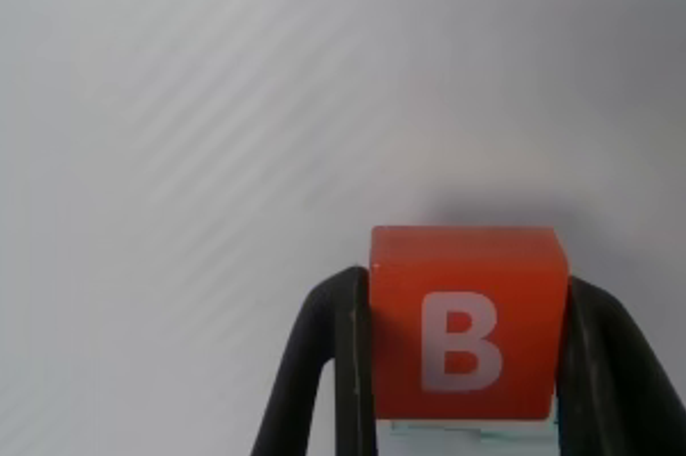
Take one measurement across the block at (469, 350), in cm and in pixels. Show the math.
Real span: about 3.2 cm
Edge pixels: (469, 229), (469, 418)
Span in the image = 418 - 229 = 189 px
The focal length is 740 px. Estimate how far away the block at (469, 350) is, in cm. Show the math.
Depth = focal length * real span / span in the image = 740 * 3.2 / 189 = 12.5 cm
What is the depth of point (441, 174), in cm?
15.0
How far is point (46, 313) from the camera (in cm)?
16.9
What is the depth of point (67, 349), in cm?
17.3
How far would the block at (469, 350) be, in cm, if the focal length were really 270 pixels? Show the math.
Depth = focal length * real span / span in the image = 270 * 3.2 / 189 = 4.6 cm
